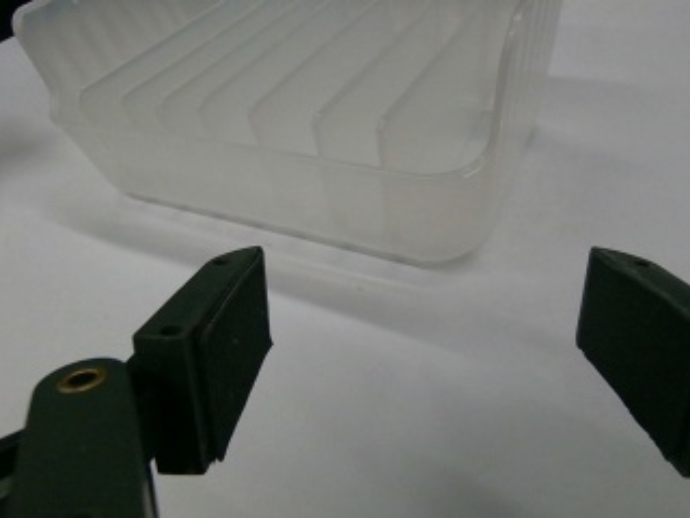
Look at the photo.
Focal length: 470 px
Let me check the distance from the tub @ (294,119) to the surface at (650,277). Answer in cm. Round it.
15

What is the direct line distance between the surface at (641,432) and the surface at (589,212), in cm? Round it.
10

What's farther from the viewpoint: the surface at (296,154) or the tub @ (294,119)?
tub @ (294,119)

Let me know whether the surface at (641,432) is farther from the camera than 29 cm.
No

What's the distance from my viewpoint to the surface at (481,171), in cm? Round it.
15

